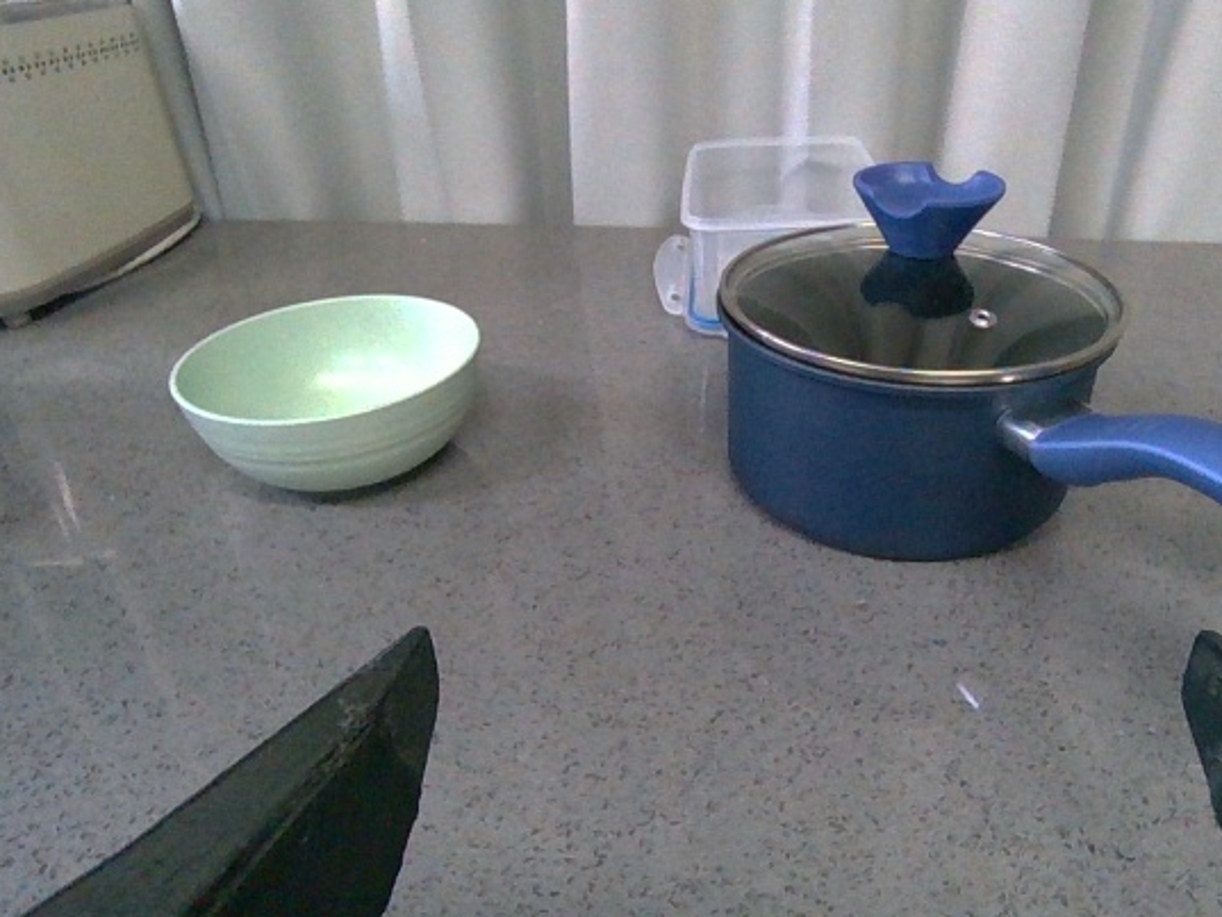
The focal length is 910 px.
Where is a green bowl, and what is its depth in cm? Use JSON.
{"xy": [326, 394], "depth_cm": 47.5}
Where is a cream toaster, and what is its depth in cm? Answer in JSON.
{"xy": [89, 171], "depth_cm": 63.9}
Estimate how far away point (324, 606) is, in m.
0.353
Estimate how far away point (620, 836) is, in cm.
26.5
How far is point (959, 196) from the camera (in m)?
0.362
